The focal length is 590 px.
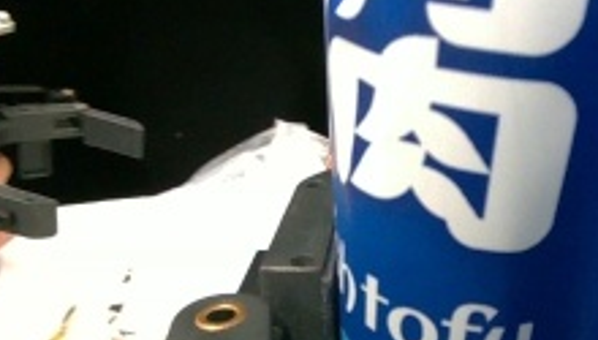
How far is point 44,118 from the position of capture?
1.334 ft

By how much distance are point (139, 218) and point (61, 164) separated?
3.48 inches

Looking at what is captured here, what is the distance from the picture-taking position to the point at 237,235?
1.358 feet

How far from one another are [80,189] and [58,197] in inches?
0.76

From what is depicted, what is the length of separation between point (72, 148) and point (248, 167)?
19.8cm

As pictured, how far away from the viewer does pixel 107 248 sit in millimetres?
474

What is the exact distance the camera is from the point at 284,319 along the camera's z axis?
0.262ft

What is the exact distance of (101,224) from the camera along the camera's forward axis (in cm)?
49.8

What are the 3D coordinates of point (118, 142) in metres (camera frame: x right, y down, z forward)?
(-0.117, -0.018, 0.419)

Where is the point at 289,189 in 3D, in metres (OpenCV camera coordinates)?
(-0.005, 0.013, 0.404)

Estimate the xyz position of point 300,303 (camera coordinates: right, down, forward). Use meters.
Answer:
(0.000, 0.017, 0.079)

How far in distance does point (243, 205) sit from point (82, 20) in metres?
0.213

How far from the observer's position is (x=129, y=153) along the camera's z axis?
1.393 feet

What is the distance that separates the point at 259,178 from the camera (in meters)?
0.401

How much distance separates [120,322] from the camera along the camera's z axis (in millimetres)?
370

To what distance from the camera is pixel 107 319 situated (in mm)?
369
